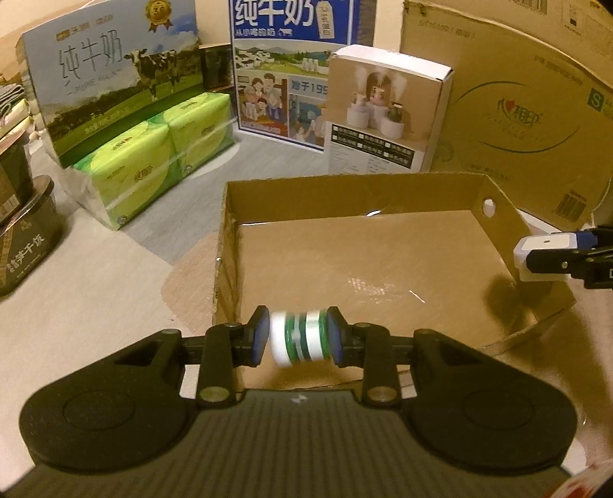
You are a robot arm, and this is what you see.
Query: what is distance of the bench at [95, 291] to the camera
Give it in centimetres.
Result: 26.2 centimetres
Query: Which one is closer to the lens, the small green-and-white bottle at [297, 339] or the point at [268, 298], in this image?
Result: the small green-and-white bottle at [297, 339]
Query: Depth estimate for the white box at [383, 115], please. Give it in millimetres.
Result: 287 millimetres
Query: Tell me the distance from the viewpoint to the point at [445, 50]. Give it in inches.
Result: 11.5 inches
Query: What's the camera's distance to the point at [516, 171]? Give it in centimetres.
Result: 34.1 centimetres
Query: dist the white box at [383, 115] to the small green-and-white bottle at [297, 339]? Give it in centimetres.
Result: 26.2 centimetres
